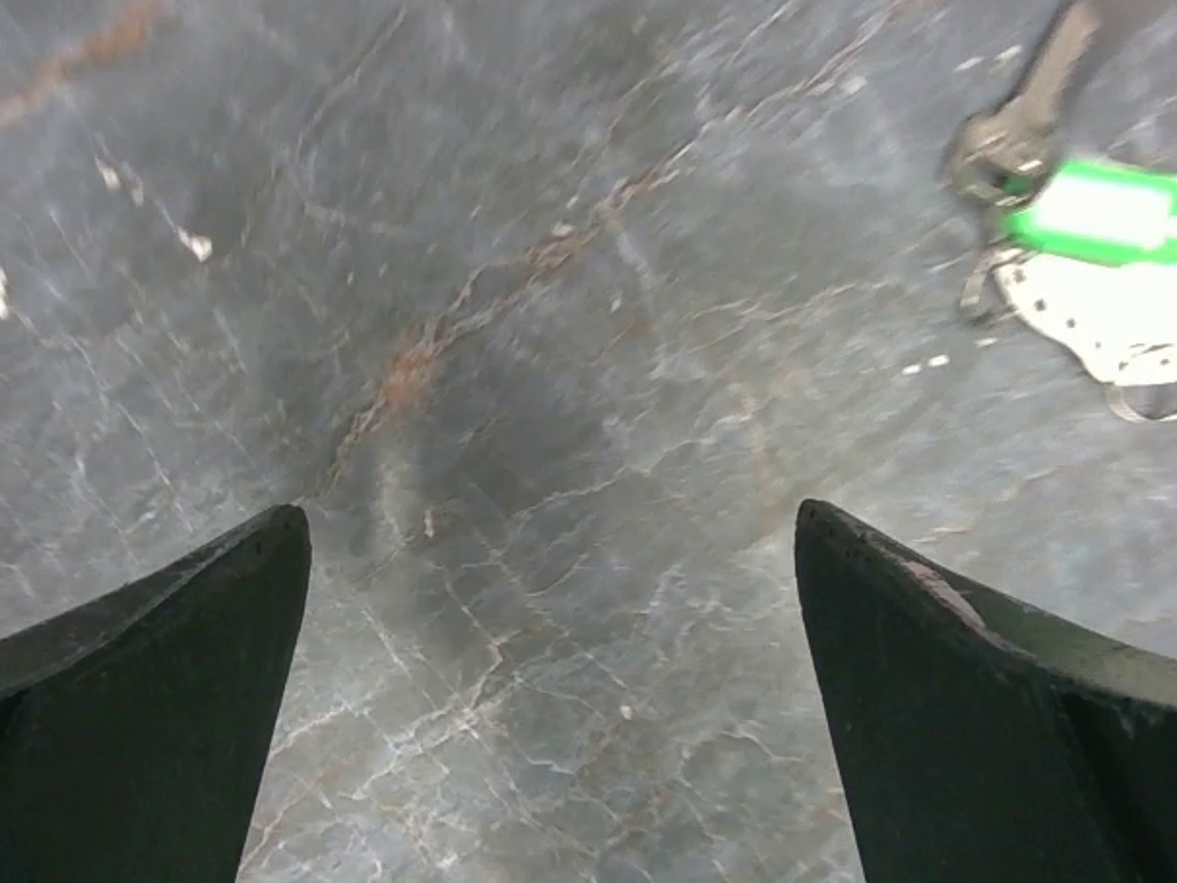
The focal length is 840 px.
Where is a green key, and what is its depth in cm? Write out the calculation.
Location: (1113, 214)
Edge pixels: (1098, 262), (1116, 165)
Span in the image = √((1116 - 1098)² + (262 - 165)²) = 99 px
Physical span ≈ 2.4 cm
Depth = focal length × physical span / span in the image = 840 × 2.4 / 99 = 20.4 cm
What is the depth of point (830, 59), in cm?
20.2
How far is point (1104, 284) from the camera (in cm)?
21.3
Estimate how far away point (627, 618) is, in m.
0.216
